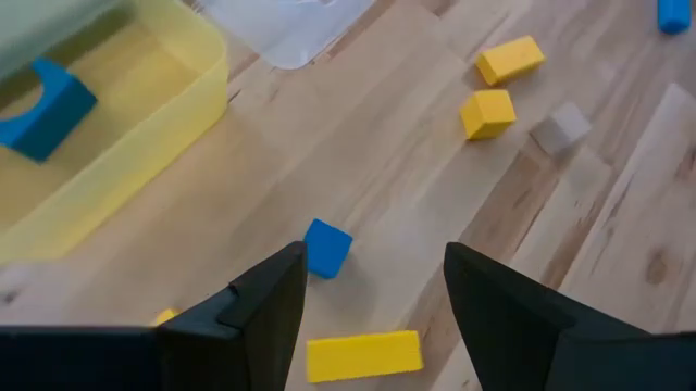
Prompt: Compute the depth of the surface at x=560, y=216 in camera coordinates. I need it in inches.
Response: 11.8 inches

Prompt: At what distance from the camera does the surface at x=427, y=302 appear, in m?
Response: 0.261 meters

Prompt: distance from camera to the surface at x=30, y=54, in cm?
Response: 24.5 centimeters

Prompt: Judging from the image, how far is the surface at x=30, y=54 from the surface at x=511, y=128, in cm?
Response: 38.0 centimeters

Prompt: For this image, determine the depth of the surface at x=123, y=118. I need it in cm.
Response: 26.2 centimeters

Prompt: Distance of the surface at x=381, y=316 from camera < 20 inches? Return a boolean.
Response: true

